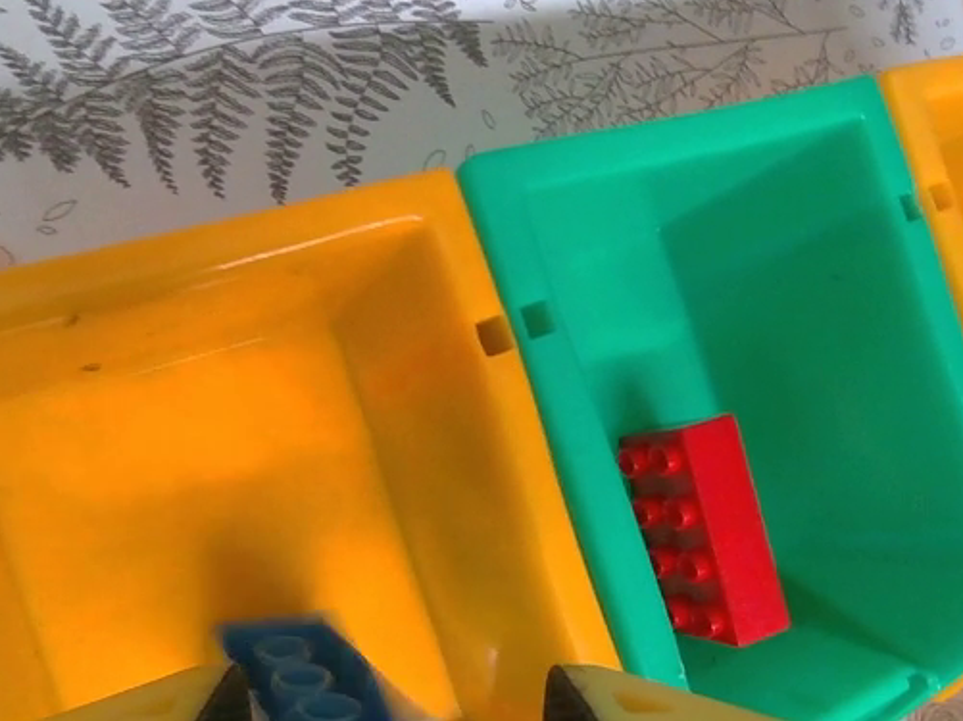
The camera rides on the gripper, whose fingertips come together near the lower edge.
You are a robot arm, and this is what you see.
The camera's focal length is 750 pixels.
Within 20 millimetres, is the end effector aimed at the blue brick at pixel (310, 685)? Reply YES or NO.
NO

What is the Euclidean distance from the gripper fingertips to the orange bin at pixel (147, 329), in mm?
98

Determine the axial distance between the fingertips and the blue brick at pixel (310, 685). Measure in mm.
46

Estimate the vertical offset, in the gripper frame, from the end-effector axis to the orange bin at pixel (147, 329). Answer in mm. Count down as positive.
-22

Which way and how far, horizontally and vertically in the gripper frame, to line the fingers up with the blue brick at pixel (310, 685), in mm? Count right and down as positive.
(-17, 43)

